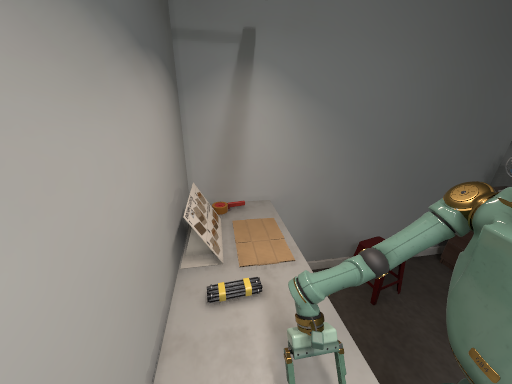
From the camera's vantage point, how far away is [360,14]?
1.289 metres

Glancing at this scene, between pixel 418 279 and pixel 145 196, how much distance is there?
2.458 metres

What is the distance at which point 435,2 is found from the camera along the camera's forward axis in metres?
1.342

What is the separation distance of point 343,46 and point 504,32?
128.2 centimetres

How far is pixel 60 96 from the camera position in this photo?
29.4 centimetres

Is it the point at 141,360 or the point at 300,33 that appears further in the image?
the point at 300,33

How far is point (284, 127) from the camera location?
4.820 ft

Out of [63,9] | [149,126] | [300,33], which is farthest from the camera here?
[300,33]

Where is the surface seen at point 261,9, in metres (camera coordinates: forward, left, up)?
(1.186, -0.032, 1.057)

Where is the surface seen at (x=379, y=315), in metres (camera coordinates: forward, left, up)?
(1.604, -0.968, -0.968)

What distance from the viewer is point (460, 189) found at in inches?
22.42

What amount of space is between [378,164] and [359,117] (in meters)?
0.459

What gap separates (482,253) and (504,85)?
2.167 m

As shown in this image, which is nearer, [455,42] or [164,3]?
[164,3]

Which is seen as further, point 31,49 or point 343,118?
point 343,118

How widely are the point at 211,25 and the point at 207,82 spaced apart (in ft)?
0.964

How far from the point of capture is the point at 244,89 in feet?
4.357

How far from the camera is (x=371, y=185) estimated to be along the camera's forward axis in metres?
1.804

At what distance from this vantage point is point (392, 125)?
162.1 centimetres

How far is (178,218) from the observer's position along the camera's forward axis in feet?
3.575

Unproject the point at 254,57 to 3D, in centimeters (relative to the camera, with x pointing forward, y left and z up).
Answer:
(127.0, 0.9, 83.5)

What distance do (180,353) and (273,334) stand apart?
0.288 m

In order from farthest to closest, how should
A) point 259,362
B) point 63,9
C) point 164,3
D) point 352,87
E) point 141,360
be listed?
point 352,87
point 164,3
point 259,362
point 141,360
point 63,9
